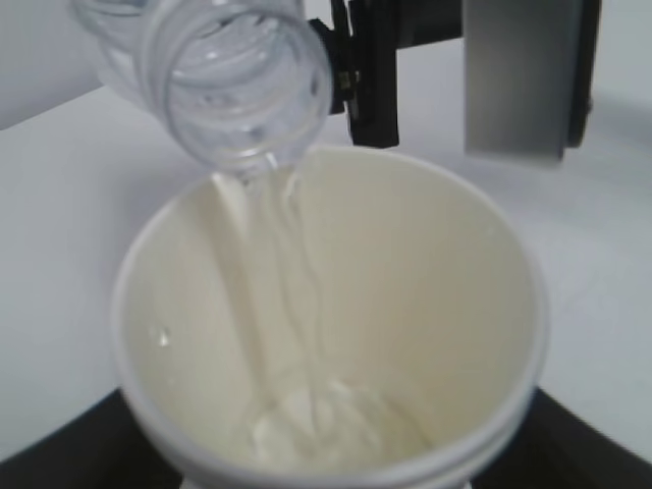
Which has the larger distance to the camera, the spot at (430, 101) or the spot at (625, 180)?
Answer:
The spot at (430, 101) lies farther out.
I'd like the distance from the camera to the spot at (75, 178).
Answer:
Around 0.294 meters.
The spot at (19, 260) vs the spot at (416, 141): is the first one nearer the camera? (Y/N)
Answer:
Y.
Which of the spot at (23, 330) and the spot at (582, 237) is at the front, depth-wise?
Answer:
The spot at (23, 330) is closer to the camera.
